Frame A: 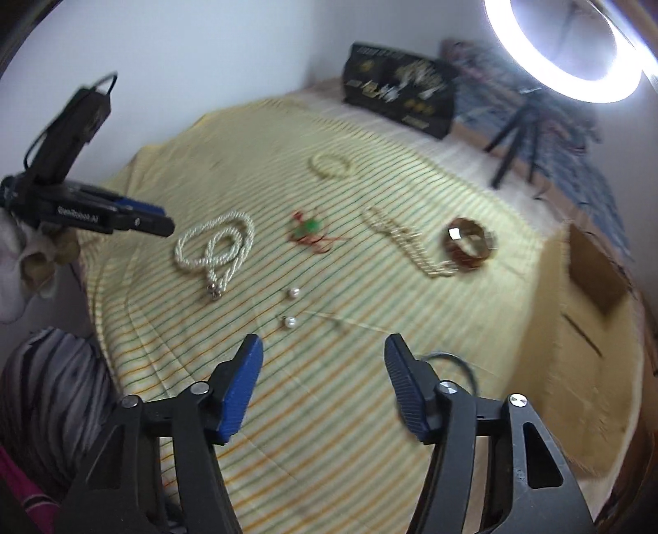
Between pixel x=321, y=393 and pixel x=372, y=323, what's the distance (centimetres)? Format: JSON {"value_cm": 6.8}
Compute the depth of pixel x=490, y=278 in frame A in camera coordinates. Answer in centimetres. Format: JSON {"value_cm": 21.9}
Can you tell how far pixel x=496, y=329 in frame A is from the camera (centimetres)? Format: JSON {"value_cm": 18.9}
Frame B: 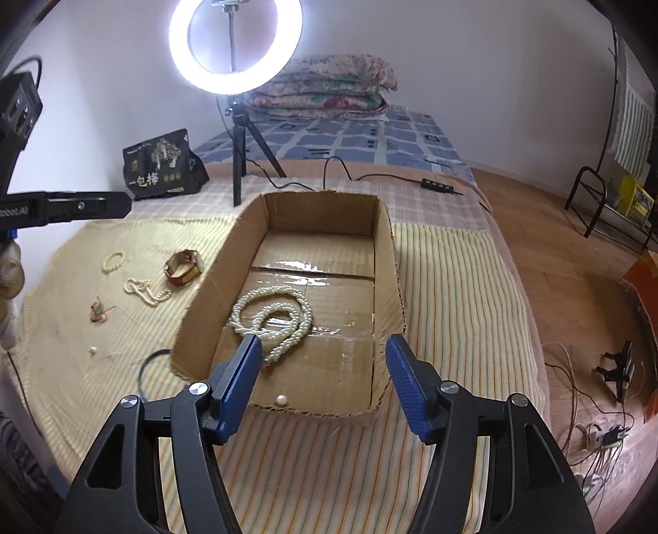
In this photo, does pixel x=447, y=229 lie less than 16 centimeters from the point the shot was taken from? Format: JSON {"value": false}
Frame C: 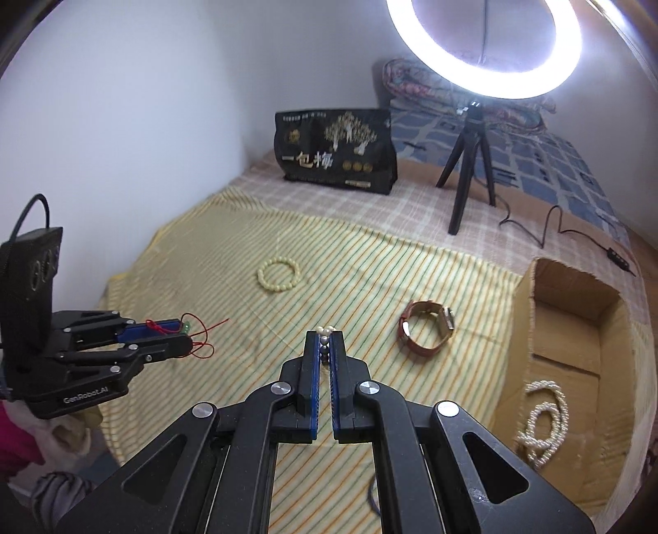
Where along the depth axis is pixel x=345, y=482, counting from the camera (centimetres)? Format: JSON {"value_cm": 16.1}
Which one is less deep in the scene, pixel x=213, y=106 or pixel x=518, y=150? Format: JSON {"value": "pixel x=213, y=106"}
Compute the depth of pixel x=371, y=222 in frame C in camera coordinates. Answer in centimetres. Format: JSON {"value_cm": 37.3}
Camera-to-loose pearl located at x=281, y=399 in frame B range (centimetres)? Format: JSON {"value_cm": 19.6}
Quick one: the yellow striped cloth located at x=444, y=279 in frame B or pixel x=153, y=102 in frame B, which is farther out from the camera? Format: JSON {"value": "pixel x=153, y=102 in frame B"}
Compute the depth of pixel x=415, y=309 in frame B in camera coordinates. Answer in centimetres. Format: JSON {"value_cm": 26.2}
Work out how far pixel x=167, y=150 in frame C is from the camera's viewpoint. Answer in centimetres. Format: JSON {"value_cm": 39.2}
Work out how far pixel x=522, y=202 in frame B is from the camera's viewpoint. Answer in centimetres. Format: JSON {"value_cm": 109.6}
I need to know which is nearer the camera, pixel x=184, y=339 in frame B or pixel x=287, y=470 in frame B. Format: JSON {"value": "pixel x=287, y=470 in frame B"}
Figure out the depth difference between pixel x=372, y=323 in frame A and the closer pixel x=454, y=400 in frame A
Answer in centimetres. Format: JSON {"value_cm": 13.3}
